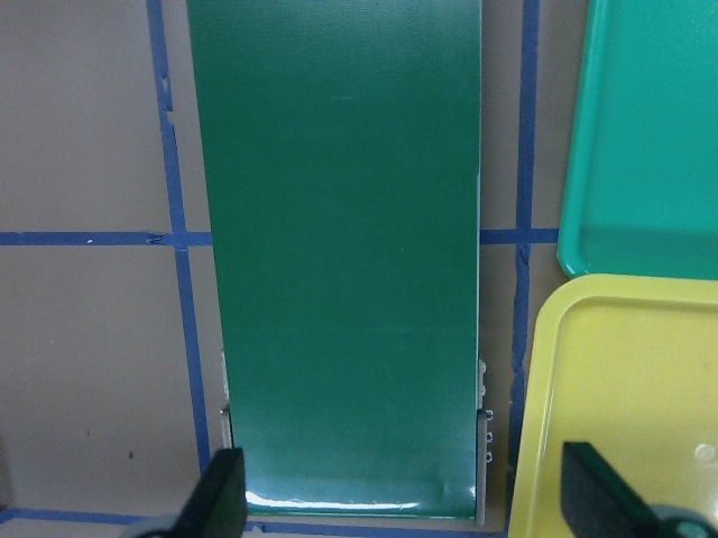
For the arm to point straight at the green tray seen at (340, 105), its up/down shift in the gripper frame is 13 cm up.
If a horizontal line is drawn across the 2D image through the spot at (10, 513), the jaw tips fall above it.
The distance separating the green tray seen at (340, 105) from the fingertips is 18 cm.
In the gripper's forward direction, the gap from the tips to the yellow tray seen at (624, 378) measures 20 cm.
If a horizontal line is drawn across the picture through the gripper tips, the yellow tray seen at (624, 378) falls above it.
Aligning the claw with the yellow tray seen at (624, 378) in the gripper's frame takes 17 cm to the right and 4 cm down.
